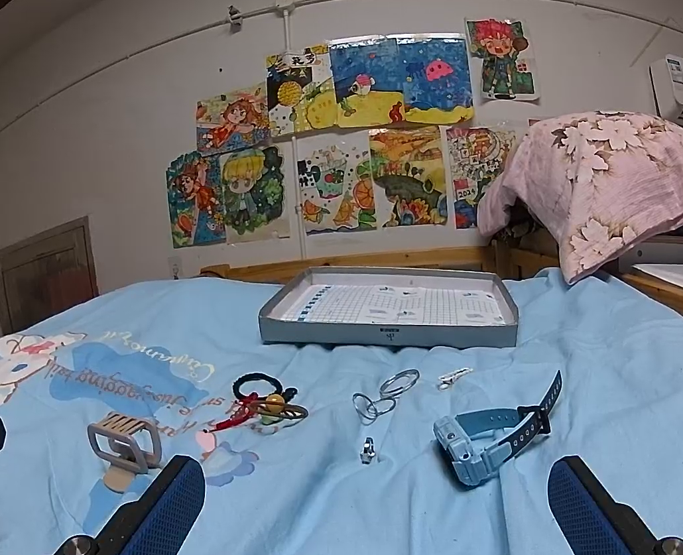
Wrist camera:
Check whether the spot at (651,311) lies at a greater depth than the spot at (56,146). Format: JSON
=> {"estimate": false}
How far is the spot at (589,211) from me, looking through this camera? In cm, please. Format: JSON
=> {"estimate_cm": 60.1}
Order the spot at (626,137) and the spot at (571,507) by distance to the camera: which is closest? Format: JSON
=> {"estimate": "spot at (571,507)"}
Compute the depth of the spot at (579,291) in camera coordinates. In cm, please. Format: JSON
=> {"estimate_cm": 53.7}
